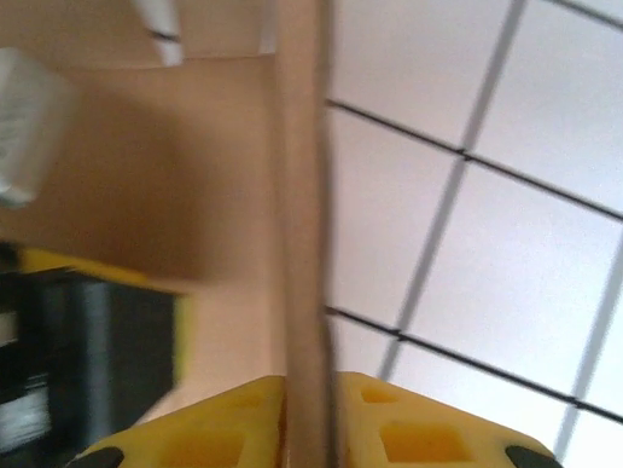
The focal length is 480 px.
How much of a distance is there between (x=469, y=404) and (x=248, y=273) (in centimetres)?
13.2

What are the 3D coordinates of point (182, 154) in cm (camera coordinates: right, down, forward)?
(-6.6, -4.1, 24.1)

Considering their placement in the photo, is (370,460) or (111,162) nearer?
(370,460)

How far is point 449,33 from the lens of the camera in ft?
0.83

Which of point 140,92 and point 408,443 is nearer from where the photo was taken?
point 408,443

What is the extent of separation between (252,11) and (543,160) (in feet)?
0.56

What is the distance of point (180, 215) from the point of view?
0.787 feet

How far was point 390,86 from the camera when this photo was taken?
0.819ft

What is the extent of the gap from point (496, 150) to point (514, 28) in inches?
2.67

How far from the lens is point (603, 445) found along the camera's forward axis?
0.826 feet

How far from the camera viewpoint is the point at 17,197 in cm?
14.5

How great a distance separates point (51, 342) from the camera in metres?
0.14

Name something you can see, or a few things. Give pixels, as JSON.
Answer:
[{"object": "paper box", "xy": [302, 109]}]

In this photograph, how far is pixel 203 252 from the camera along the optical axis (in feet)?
0.79

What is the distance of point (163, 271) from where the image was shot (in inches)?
9.39

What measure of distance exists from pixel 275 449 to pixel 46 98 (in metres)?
0.14

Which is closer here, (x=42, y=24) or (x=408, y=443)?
(x=408, y=443)

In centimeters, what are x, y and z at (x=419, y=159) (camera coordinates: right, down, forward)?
(5.6, -3.9, 25.0)
